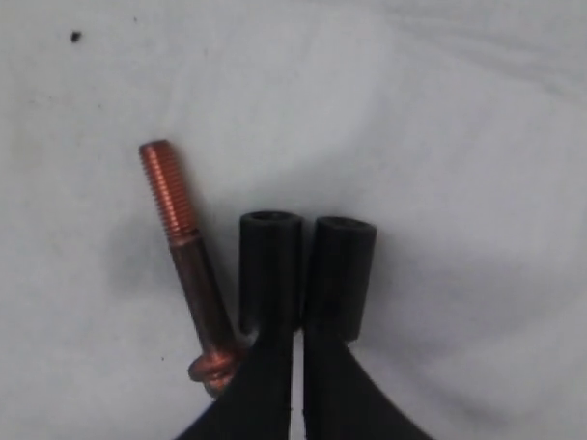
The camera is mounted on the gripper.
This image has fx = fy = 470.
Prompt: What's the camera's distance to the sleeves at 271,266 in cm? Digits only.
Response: 12.4

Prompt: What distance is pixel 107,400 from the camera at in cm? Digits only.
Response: 14.6

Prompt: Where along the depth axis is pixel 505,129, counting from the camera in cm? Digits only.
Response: 14.6

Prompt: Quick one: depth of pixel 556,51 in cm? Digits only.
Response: 14.3

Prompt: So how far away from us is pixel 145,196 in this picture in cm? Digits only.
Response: 13.5

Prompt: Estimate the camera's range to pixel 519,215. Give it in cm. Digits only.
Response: 15.2

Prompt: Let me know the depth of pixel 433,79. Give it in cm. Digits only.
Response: 14.0

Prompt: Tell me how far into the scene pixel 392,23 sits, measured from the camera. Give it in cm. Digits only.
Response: 13.5

